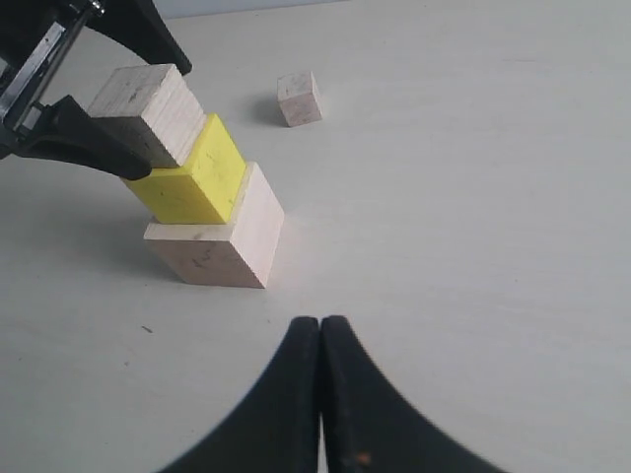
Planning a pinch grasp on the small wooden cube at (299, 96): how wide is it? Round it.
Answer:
4 centimetres.
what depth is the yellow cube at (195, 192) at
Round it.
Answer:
35 centimetres.
